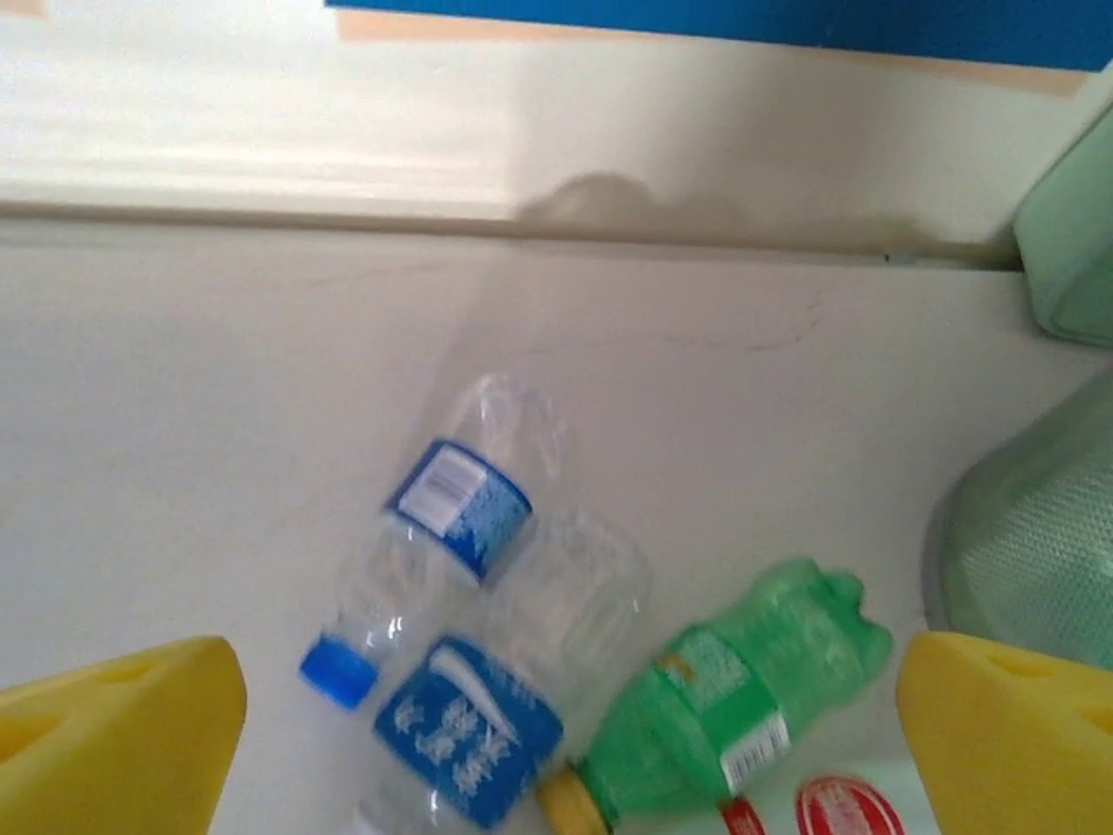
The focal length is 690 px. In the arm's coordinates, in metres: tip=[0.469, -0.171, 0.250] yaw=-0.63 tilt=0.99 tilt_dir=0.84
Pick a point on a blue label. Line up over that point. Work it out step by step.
Blue label: pixel (465, 722)
Where the gripper would land: (496, 761)
Offset right in the picture ≈ -0.011 m
Offset up in the picture ≈ 0.012 m
Picture right, in the arm's axes = (cos(yaw), sin(yaw)) = (cos(-0.63), sin(-0.63)) = (0.808, -0.589)
Picture up, in the arm's axes = (-sin(yaw), cos(yaw)) = (0.589, 0.808)
Move = offset right · picture right + offset up · picture up = -0.011 · (0.808, -0.589) + 0.012 · (0.589, 0.808) = (-0.002, 0.016) m
New position = tip + move = (0.469, -0.171) + (-0.002, 0.016) = (0.467, -0.155) m
Distance to move = √((-0.002)² + 0.016²) = 0.016 m
Lined up already (within 0.02 m)? 0.016 < 0.02, so yes
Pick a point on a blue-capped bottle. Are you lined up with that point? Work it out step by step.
Blue-capped bottle: pixel (458, 514)
Where the gripper would land: (496, 761)
Offset right in the picture ≈ -0.019 m
Offset up in the picture ≈ 0.092 m
Picture right, in the arm's axes = (cos(yaw), sin(yaw)) = (cos(-0.63), sin(-0.63)) = (0.808, -0.589)
Picture up, in the arm's axes = (-sin(yaw), cos(yaw)) = (0.589, 0.808)
Move = offset right · picture right + offset up · picture up = -0.019 · (0.808, -0.589) + 0.092 · (0.589, 0.808) = (0.039, 0.086) m
New position = tip + move = (0.469, -0.171) + (0.039, 0.086) = (0.508, -0.085) m
Distance to move = √(0.039² + 0.086²) = 0.094 m
Lined up (within 0.02 m)? 0.094 ≥ 0.02, so no
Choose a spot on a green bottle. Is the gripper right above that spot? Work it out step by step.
Green bottle: pixel (720, 705)
Where the gripper would land: (496, 761)
Offset right in the picture ≈ 0.083 m
Offset up in the picture ≈ 0.018 m
Picture right, in the arm's axes = (cos(yaw), sin(yaw)) = (cos(-0.63), sin(-0.63)) = (0.808, -0.589)
Picture up, in the arm's axes = (-sin(yaw), cos(yaw)) = (0.589, 0.808)
Move = offset right · picture right + offset up · picture up = 0.083 · (0.808, -0.589) + 0.018 · (0.589, 0.808) = (0.078, -0.034) m
New position = tip + move = (0.469, -0.171) + (0.078, -0.034) = (0.547, -0.205) m
Distance to move = √(0.078² + (-0.034)²) = 0.085 m
Lined up (within 0.02 m)? 0.085 ≥ 0.02, so no
